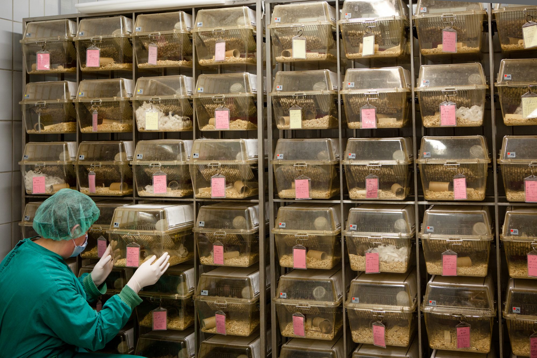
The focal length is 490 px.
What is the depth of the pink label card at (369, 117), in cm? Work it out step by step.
Opposite edges: (368, 108), (368, 128)
True size ~ 12.2 cm
Apparent size = 128 - 108 = 20 px
Depth = focal length * true size / apparent size = 490 * 12.2 / 20 = 298.9 cm
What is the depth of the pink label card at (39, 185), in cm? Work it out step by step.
Opposite edges: (38, 176), (38, 193)
True size ~ 13.0 cm
Apparent size = 193 - 176 = 17 px
Depth = focal length * true size / apparent size = 490 * 13.0 / 17 = 374.7 cm
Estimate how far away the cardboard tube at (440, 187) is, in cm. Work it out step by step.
Opposite edges: (428, 186), (448, 187)
True size ~ 12.0 cm
Apparent size = sqrt((448 - 428)**2 + (187 - 186)**2) = 20 px
Depth = focal length * true size / apparent size = 490 * 12.0 / 20 = 294.0 cm
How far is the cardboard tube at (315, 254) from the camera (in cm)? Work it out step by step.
Opposite edges: (307, 253), (327, 256)
True size ~ 13.0 cm
Apparent size = sqrt((327 - 307)**2 + (256 - 253)**2) = 20 px
Depth = focal length * true size / apparent size = 490 * 13.0 / 20 = 318.5 cm
